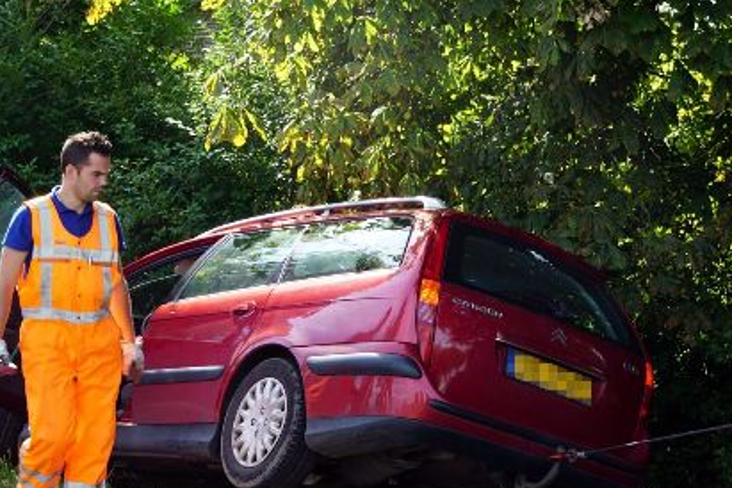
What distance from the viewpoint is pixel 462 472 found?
707 centimetres

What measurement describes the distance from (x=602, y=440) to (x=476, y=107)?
321 cm

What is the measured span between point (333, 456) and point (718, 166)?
3451mm

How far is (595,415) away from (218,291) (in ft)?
7.66

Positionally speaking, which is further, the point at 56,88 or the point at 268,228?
the point at 56,88

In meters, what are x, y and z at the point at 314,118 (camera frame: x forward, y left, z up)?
(9.14, 0.34, 0.82)

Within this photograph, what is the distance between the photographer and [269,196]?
1115 cm

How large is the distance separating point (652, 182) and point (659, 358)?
1114 mm

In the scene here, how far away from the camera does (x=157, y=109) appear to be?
1210 cm

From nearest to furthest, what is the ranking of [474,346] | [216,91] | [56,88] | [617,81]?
[474,346], [617,81], [216,91], [56,88]

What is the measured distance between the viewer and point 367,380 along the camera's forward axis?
21.3ft

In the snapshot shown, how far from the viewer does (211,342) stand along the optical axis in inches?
300

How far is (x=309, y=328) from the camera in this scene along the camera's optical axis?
6.89 m

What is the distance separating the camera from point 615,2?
668 cm

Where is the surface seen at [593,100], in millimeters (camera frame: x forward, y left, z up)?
(7700, -1264, 795)

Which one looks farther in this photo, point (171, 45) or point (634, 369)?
point (171, 45)

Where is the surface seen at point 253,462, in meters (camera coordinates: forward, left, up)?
(6.98, 0.57, -1.10)

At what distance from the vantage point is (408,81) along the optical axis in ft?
26.2

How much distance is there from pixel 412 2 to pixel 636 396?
251 centimetres

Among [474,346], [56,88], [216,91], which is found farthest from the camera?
[56,88]

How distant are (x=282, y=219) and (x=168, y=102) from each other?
4622mm

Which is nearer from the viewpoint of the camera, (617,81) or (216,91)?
(617,81)

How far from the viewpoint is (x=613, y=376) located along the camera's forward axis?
6.99 meters
